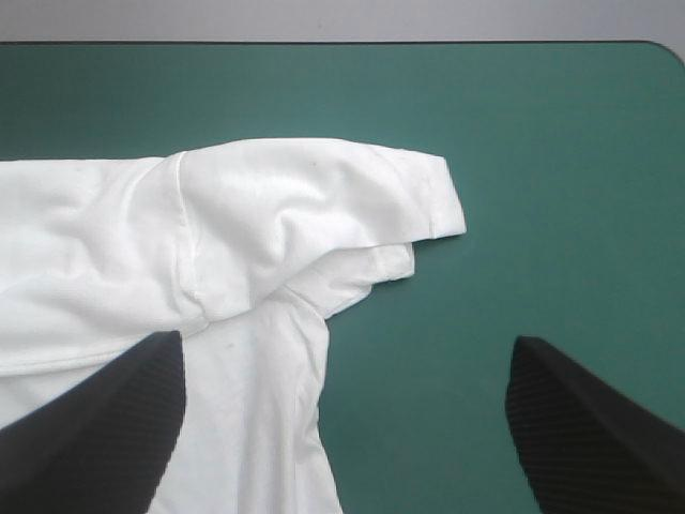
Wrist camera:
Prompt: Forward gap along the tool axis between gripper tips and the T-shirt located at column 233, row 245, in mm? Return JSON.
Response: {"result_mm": 183}

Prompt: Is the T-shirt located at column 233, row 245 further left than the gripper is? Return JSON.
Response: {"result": true}

